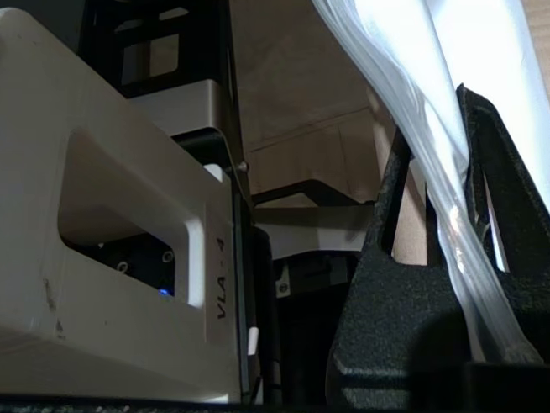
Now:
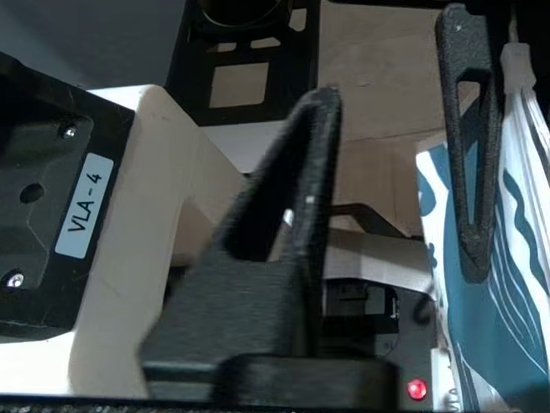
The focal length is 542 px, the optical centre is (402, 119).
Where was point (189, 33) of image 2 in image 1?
[95, 17]
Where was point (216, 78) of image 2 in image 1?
[126, 57]
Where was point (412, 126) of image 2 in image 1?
[357, 104]
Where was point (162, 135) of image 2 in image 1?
[32, 58]
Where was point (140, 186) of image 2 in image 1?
[10, 102]
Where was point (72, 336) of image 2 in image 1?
out of view
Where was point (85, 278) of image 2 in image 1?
out of view
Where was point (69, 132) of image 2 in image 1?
out of view
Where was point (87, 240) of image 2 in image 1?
out of view
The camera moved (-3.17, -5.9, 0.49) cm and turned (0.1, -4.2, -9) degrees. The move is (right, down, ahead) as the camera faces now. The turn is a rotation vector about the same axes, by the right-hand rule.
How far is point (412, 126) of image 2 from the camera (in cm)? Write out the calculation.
Match in image 1: (357, 104)
Lens distortion: small
Corrected for the turn = (357, 104) rotated by (-0.1, 4.2, 9) degrees = (399, 101)
Shift in y = 101 - 126 = -25 px
Pixels from centre = 101 - 119 = -18 px
Depth = (focal length · move down - pixels from centre · move ahead) / shift = (542 · (-5.9) - (-18) · 0.49) / (-25) = (-3197.8 - (-8.82)) / (-25) = -3188.98 / (-25) = 127.6 cm
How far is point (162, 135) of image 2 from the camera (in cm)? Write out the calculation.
Match in image 1: (32, 58)
Lens distortion: small
Corrected for the turn = (32, 58) rotated by (-0.1, 4.2, 9) degrees = (101, 10)
Shift in y = 10 - 135 = -125 px
Pixels from centre = 10 - 119 = -109 px
Depth = (focal length · move down - pixels from centre · move ahead) / shift = (542 · (-5.9) - (-109) · 0.49) / (-125) = (-3197.8 - (-53.41)) / (-125) = -3144.39 / (-125) = 25.2 cm
